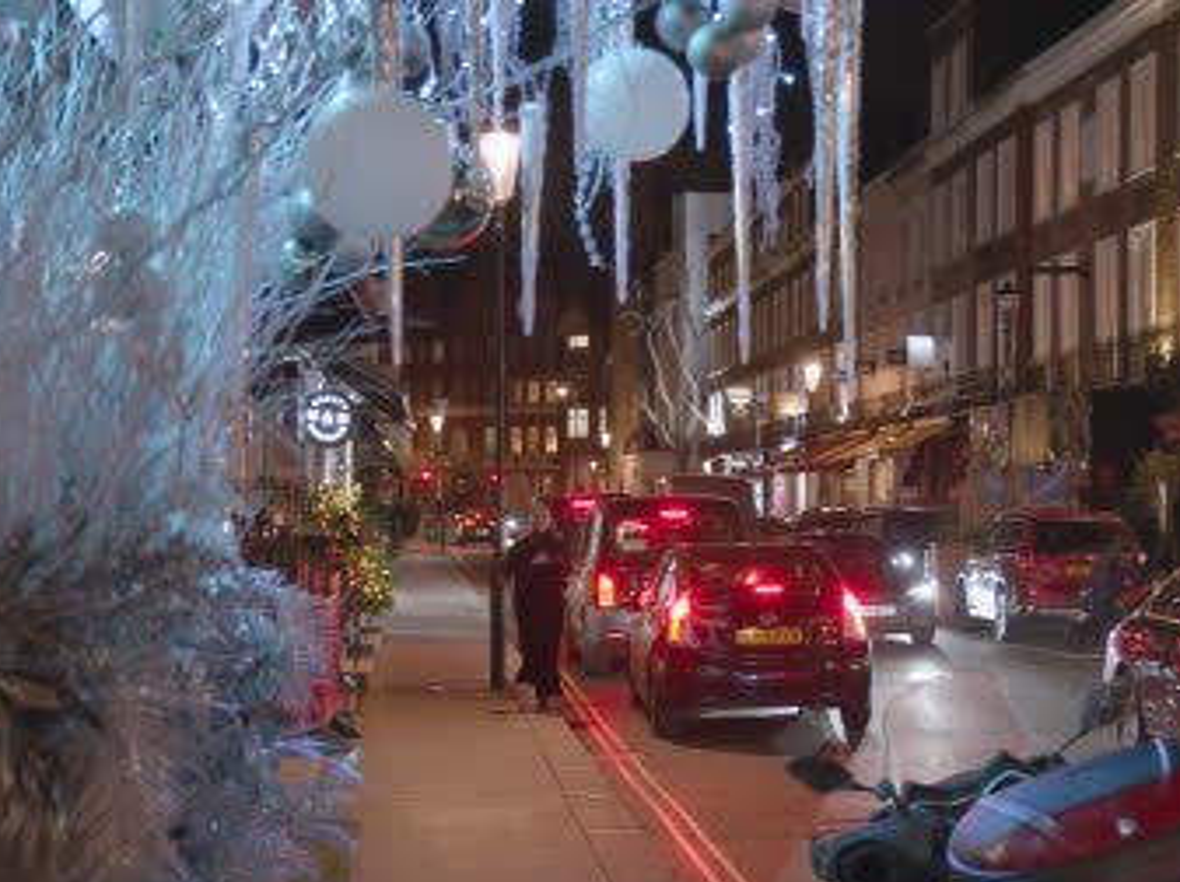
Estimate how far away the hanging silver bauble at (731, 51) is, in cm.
631.6
